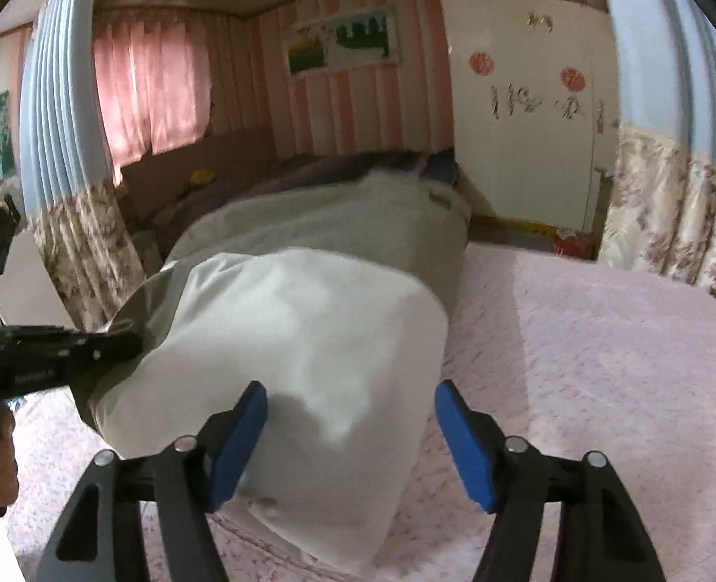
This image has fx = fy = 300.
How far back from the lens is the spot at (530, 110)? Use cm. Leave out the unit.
177
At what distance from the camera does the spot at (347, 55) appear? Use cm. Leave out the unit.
247
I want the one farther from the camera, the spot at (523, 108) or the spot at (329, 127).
spot at (329, 127)
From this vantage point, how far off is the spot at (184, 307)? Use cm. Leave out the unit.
18
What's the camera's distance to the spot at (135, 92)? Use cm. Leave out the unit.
155
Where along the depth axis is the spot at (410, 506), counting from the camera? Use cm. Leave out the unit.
15
